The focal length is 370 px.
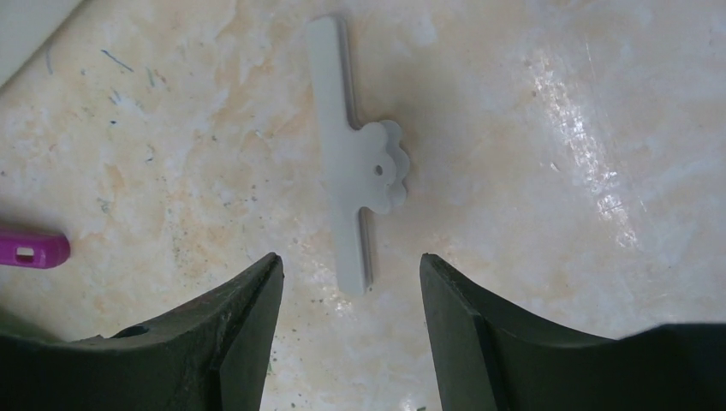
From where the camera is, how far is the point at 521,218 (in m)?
0.188

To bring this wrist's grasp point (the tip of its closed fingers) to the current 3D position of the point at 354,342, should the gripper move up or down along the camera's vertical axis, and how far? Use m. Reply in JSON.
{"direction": "down", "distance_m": 0.065}

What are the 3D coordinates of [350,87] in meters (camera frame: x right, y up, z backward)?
(-0.007, 0.062, -0.191)

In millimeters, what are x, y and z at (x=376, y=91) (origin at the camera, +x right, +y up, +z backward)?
(7, 60, -189)

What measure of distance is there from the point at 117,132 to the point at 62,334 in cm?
20.0

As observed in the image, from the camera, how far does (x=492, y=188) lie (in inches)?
7.39

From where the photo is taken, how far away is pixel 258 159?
219 mm

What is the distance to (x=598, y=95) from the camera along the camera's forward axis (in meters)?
0.164

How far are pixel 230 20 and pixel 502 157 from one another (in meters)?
0.161

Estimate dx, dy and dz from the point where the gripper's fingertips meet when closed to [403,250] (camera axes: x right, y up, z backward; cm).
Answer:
(2.7, -0.4, -6.0)

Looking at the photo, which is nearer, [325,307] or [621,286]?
[621,286]

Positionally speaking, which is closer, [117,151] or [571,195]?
[571,195]

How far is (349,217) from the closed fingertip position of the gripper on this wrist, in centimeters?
5.9

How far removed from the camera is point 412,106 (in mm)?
187

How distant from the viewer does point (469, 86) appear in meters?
0.177

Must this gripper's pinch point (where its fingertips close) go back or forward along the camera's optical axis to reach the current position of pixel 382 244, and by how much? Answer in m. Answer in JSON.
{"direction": "forward", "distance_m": 0.062}

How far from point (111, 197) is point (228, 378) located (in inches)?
9.01

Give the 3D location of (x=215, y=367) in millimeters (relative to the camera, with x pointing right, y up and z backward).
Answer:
(-32, -34, -79)

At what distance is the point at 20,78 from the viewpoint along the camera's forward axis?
250mm

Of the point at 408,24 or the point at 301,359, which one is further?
the point at 301,359

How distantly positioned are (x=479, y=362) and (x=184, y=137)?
0.216 meters

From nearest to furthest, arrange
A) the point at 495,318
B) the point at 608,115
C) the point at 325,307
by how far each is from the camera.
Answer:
the point at 495,318, the point at 608,115, the point at 325,307

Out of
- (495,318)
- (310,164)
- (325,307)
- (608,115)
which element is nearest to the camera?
(495,318)

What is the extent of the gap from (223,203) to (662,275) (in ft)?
0.798

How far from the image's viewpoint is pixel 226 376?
84mm

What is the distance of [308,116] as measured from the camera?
0.203 meters

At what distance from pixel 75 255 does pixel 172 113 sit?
15.3 centimetres
